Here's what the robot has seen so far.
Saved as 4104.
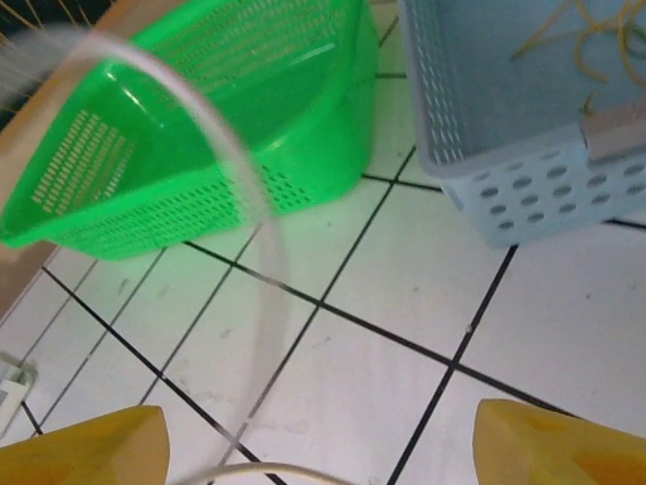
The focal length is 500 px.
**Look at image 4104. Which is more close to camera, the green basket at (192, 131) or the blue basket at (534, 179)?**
the blue basket

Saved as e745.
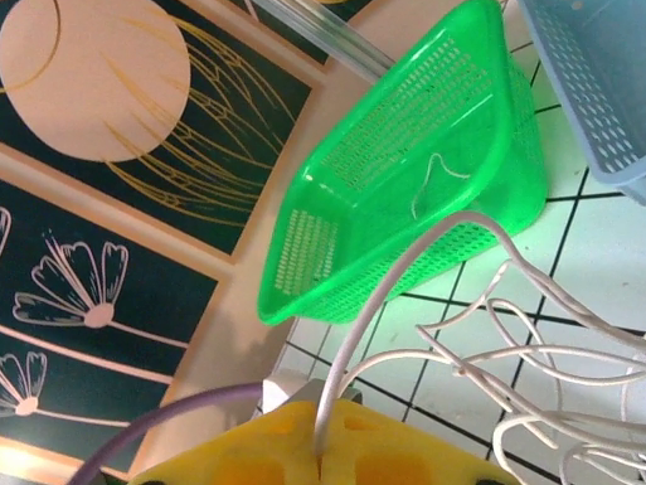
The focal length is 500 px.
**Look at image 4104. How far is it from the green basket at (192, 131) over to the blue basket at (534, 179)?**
41.3cm

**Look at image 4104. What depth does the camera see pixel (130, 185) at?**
55.1cm

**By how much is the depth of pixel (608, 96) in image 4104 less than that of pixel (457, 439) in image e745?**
9.2cm

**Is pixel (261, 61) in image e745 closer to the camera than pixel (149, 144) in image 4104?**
no

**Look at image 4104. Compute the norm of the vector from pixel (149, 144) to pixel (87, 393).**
30.2cm

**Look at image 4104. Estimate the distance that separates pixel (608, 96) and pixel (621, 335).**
14.6cm

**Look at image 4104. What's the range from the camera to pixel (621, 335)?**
22.4cm

